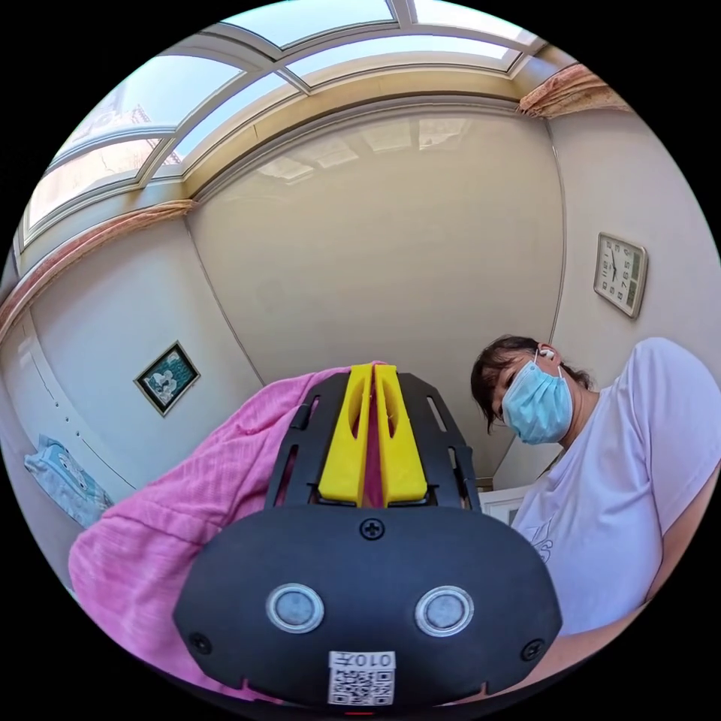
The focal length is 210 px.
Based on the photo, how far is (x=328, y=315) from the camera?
7.722ft

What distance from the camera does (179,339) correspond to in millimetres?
2046

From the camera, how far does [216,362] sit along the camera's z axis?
103.04 inches

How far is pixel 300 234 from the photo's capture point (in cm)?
179.9

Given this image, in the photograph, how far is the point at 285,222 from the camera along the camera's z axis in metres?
1.733

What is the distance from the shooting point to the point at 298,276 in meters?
2.111

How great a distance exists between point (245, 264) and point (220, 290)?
68.6 cm

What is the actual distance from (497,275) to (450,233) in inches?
22.28

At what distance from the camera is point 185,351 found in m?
2.148

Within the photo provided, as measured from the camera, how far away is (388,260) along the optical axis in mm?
1790

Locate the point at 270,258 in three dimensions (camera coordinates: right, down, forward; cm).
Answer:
(-101.2, -120.8, 202.2)

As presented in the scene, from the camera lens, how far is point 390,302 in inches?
81.47

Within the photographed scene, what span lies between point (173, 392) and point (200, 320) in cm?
103.4

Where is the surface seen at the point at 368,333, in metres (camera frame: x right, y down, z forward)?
(0.069, -0.396, 2.360)

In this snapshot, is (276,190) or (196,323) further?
(196,323)

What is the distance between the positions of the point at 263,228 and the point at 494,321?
8.430ft

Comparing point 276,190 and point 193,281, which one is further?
point 193,281

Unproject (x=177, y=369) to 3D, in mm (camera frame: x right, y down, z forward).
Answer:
(-2309, 21, 2034)

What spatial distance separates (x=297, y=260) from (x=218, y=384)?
2.068 meters

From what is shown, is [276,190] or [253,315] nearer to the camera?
[276,190]

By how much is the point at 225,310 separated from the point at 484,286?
10.784 ft
